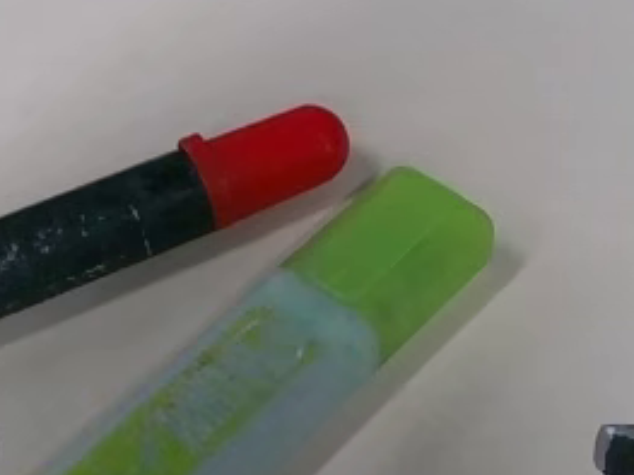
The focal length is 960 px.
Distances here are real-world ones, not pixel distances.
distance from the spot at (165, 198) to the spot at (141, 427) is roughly 5.2 cm
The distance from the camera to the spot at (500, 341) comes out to 17.8 cm.
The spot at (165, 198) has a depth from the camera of 19.5 cm.
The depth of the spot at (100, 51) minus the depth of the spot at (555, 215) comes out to 4.4 cm.
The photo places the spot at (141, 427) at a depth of 16.3 cm.
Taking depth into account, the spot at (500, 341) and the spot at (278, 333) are 4.1 cm apart.
